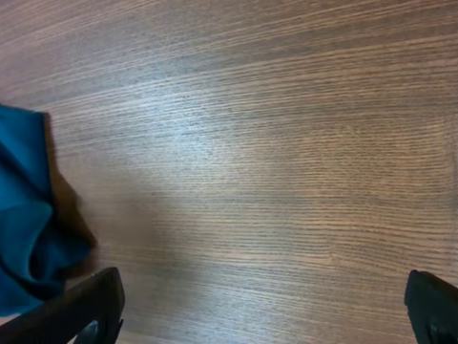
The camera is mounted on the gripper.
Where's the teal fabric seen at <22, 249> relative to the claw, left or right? left
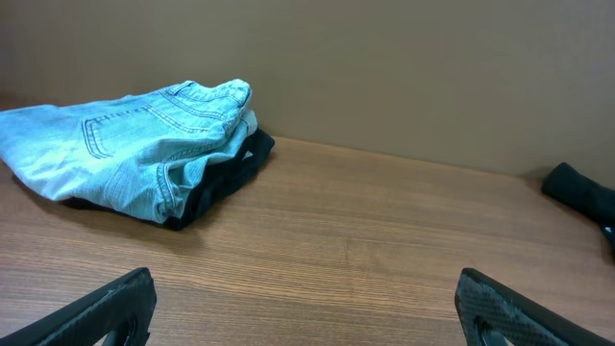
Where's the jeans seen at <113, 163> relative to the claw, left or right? left
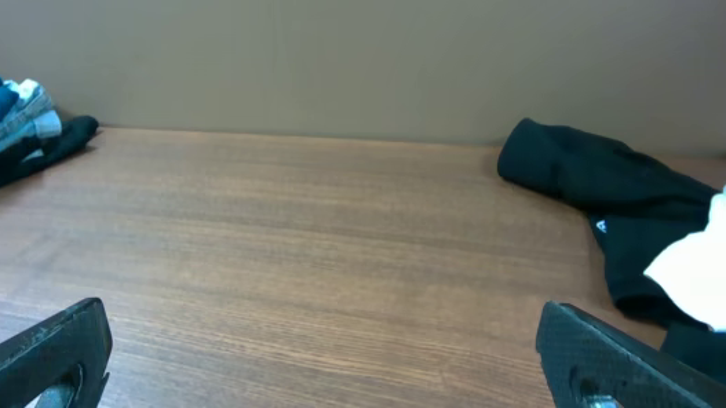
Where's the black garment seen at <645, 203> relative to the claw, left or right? right
